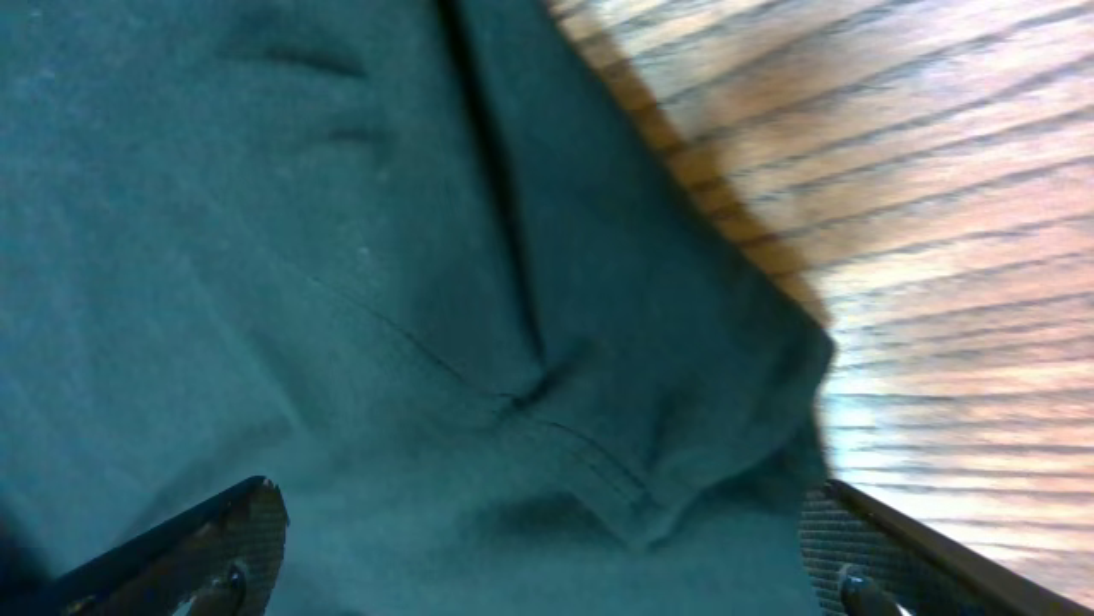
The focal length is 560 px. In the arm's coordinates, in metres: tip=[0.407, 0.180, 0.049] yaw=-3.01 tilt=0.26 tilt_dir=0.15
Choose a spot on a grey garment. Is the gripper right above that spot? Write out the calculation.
Grey garment: at (373, 290)
Going straight down, the gripper lands at: (598, 352)
Gap right in the image ~ -0.063 m
Gap up in the image ~ 0.010 m
Image right, in the arm's axes = (cos(yaw), sin(yaw)) = (cos(-3.01), sin(-3.01)) = (-0.991, -0.131)
Image up, in the arm's axes = (-sin(yaw), cos(yaw)) = (0.131, -0.991)
Move = gap right * image right + gap up * image up = -0.063 * (-0.991, -0.131) + 0.010 * (0.131, -0.991) = (0.064, -0.002) m
Target = tip + move = (0.407, 0.180) + (0.064, -0.002) = (0.471, 0.178) m
Distance to move = sqrt(0.064**2 + (-0.002)**2) = 0.064 m
Lined up (within 0.02 m)? 0.064 >= 0.02, so no
